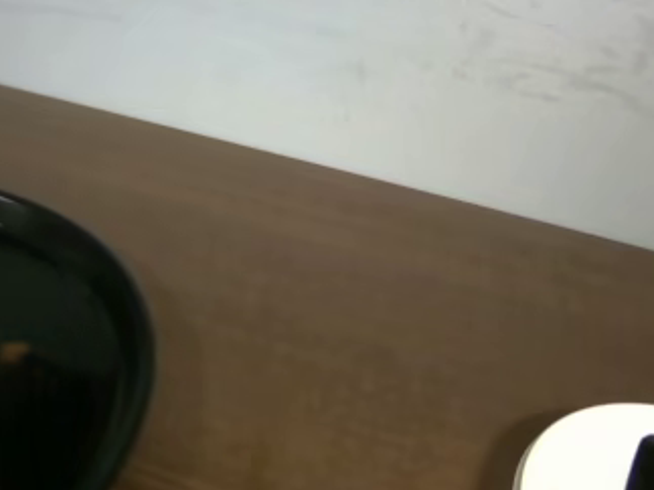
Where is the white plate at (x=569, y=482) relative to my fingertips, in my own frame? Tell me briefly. 12.4 centimetres right, 17.3 centimetres down and 16.4 centimetres forward, gripper frame.
